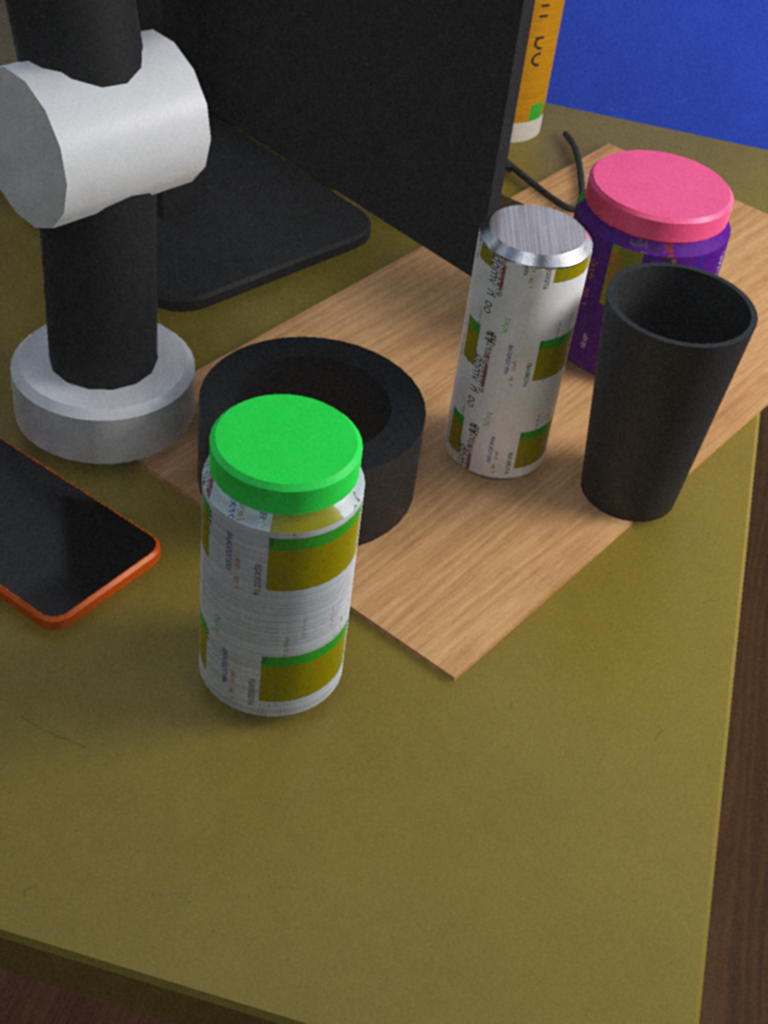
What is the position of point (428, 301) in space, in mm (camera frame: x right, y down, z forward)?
(27, -127, 830)

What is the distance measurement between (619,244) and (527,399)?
0.12m

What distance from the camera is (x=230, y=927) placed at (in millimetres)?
508

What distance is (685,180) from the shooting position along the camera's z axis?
0.75m

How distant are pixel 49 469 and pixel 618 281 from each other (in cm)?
28.9

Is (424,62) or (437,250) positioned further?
(437,250)

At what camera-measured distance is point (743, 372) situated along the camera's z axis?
2.650 ft

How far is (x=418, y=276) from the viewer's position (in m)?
0.85

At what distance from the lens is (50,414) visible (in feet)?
2.19

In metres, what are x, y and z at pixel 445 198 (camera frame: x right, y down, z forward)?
(0.031, -0.159, 0.700)

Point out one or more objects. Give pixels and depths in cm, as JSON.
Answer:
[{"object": "cup", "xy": [659, 383], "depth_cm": 63.2}, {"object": "can", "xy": [515, 339], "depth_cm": 64.9}]

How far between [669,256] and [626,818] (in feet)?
1.02

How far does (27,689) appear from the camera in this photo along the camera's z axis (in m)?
0.58

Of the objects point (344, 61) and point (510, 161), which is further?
point (510, 161)

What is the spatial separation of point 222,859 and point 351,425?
17.4 centimetres

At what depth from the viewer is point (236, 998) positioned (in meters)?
0.49

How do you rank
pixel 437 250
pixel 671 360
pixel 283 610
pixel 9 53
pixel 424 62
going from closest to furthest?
1. pixel 283 610
2. pixel 671 360
3. pixel 424 62
4. pixel 437 250
5. pixel 9 53

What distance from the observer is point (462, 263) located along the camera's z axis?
2.331ft
